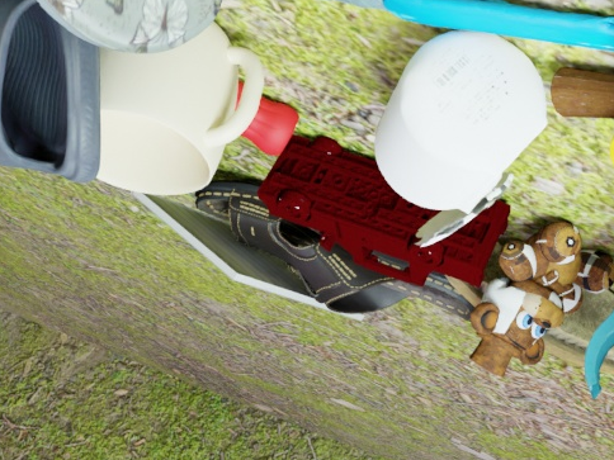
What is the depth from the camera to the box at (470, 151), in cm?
64.8
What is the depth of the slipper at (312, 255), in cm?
100.9
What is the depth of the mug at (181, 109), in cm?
71.1
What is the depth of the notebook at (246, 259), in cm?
105.2
